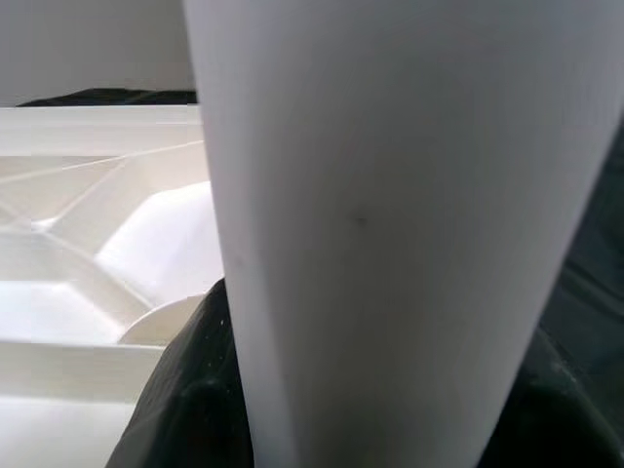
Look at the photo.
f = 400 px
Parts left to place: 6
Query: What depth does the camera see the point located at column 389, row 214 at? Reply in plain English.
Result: Around 0.05 metres.
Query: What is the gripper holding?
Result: It appears to be holding a smooth, whitish-grey tapered object.
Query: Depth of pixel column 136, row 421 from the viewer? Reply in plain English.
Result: Looks like 0.06 metres.
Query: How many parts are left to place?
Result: 6 parts
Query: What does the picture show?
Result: A close-up view of a smooth, tapered pale object between dark gripper fingers, with a white, angular molded surface to the left.
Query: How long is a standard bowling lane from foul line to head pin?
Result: It is 60 feet, or about 18.3 metres.
